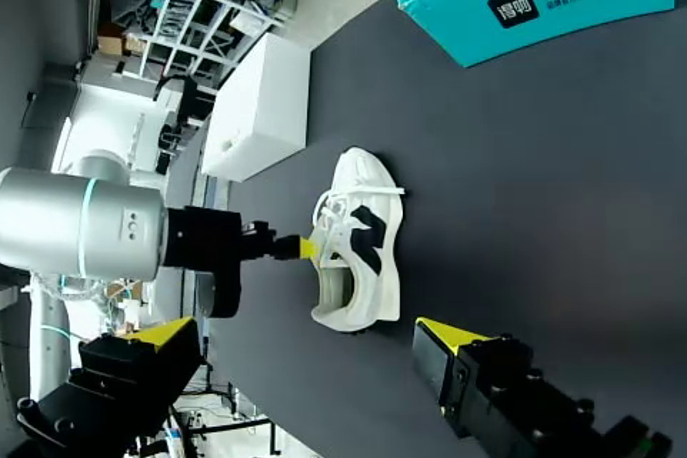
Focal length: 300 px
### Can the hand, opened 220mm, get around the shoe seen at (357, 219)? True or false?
true

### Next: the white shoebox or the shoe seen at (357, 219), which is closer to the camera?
the shoe

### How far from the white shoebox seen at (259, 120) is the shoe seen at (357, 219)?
~337mm

